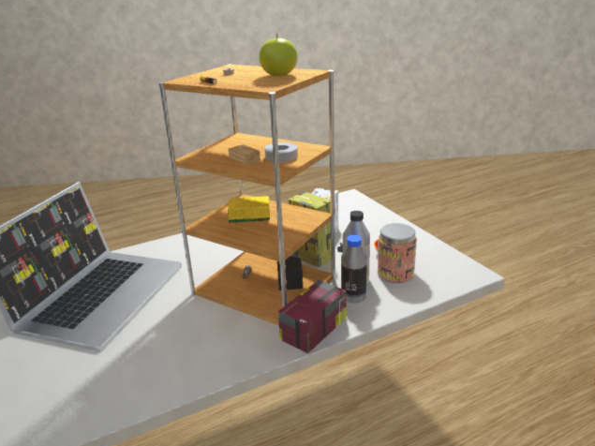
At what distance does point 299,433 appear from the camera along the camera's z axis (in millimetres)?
1711

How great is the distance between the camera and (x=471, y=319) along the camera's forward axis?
221.0 centimetres

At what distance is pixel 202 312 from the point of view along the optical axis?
110.0cm

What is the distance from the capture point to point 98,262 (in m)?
1.28

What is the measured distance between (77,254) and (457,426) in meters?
1.32

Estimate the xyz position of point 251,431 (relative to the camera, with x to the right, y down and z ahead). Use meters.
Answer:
(-0.155, 0.702, 1.724)

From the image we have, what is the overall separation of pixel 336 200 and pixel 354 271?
333 mm

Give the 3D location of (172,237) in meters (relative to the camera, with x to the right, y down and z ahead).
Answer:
(-0.352, 0.041, 1.414)

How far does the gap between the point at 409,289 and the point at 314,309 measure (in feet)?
0.91

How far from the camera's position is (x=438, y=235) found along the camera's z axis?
9.448 feet

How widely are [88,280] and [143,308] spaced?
7.50 inches

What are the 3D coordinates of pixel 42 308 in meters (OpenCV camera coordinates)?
(-0.565, 0.190, 1.113)

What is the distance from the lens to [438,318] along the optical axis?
2223 mm

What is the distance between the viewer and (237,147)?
3.307 feet

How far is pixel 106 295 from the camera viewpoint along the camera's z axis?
3.766 ft

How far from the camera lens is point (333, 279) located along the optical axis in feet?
3.92

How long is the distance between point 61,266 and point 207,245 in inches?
14.36

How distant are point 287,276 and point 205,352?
0.812 feet
